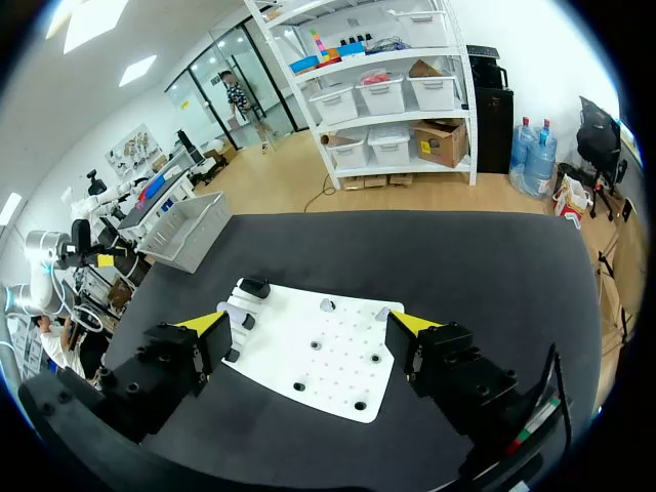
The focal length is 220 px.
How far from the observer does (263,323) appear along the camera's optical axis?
313mm

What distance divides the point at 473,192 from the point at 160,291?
1809mm

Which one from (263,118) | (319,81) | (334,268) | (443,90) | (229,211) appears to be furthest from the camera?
(263,118)

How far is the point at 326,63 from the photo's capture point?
3.501ft

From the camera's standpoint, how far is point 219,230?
22.29 inches

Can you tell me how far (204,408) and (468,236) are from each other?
20.01 inches

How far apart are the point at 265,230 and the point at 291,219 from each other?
0.066 meters

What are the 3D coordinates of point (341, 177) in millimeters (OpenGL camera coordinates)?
(230, 533, -1826)

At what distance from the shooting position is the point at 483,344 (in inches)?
6.94

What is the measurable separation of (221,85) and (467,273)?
448.4cm

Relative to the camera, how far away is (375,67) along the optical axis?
121.6cm

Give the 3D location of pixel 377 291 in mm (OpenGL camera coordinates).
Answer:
(87, -73, -289)

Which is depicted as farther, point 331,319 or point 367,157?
point 367,157

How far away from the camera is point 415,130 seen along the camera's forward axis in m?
1.243

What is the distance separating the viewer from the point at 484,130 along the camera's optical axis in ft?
3.335

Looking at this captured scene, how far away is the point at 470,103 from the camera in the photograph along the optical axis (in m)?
0.856

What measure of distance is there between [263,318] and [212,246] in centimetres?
30.9

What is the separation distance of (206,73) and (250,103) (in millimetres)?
1263

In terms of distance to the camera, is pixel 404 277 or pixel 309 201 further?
pixel 309 201

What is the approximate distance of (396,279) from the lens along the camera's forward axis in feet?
0.949

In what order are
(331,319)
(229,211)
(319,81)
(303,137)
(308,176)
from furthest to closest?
(303,137), (308,176), (319,81), (229,211), (331,319)

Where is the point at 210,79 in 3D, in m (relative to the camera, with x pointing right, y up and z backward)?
(-1.994, 3.048, -2.932)

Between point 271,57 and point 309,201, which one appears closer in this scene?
point 309,201
